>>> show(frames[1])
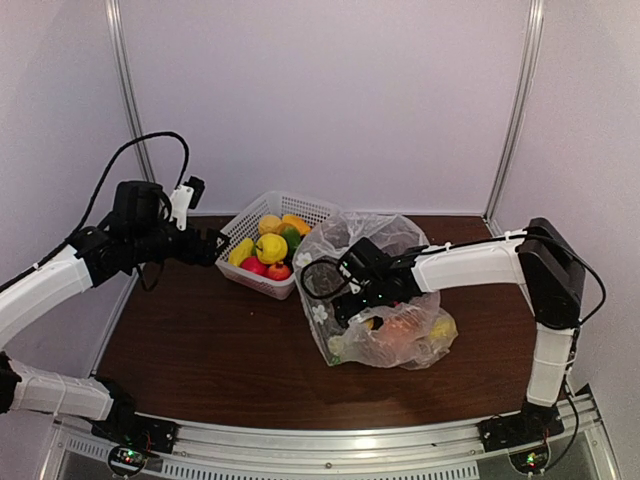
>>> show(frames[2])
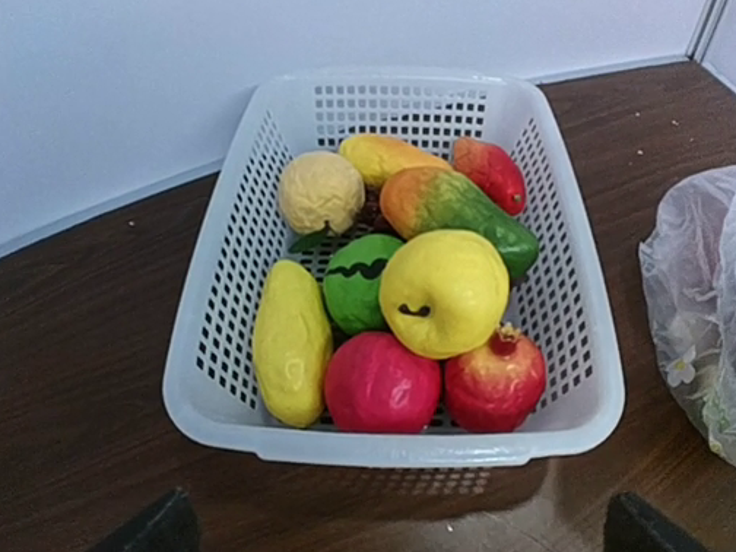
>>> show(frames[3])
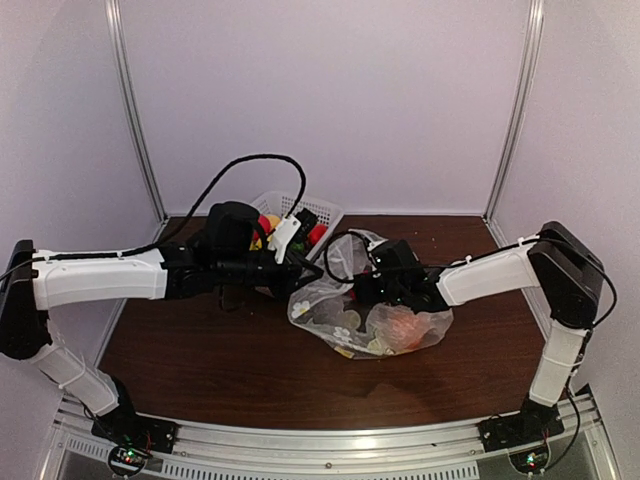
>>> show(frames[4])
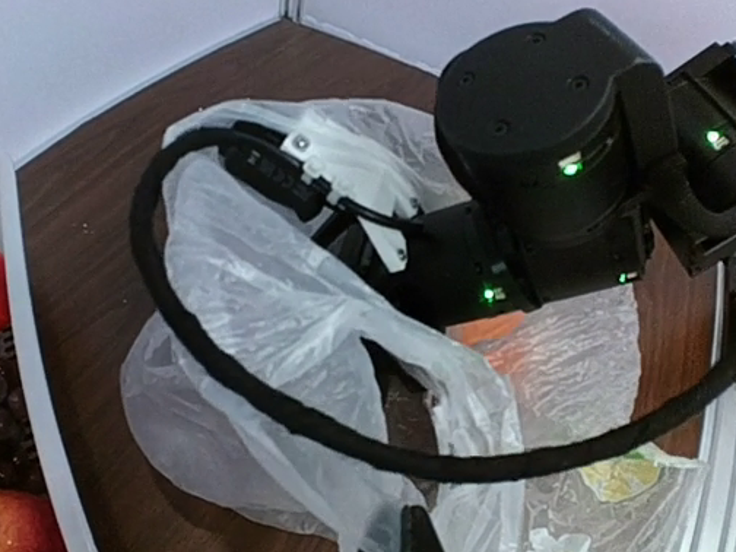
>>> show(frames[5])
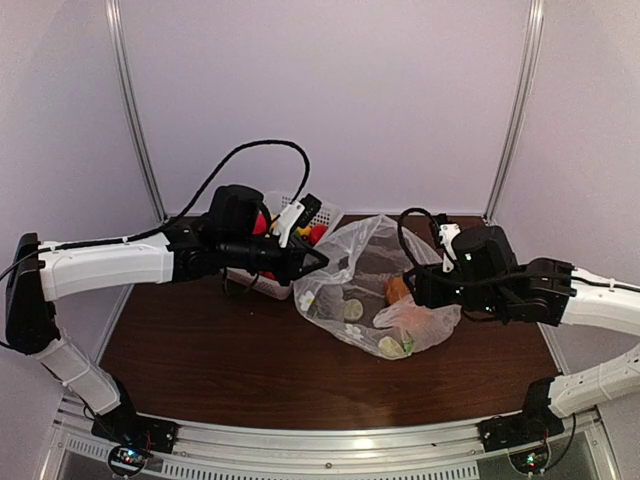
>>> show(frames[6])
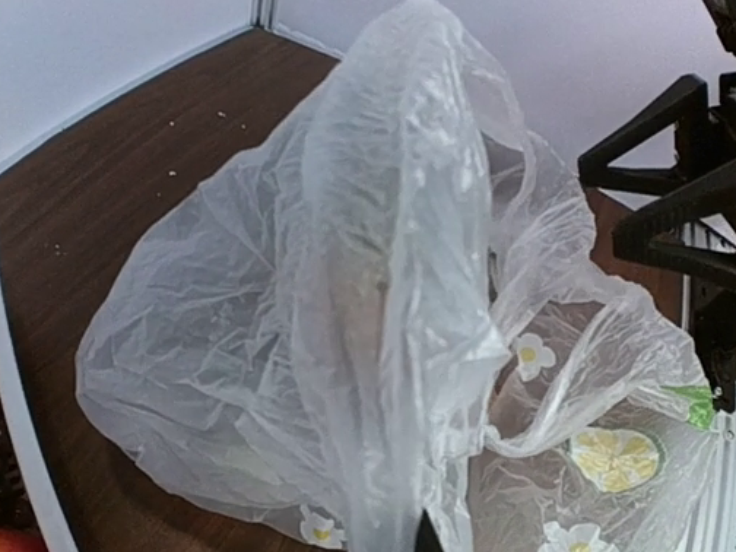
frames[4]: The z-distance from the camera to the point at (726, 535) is 28.1 centimeters.
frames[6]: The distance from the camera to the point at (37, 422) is 28.8 centimeters.
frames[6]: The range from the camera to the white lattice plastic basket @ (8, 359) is 21.1 centimeters.
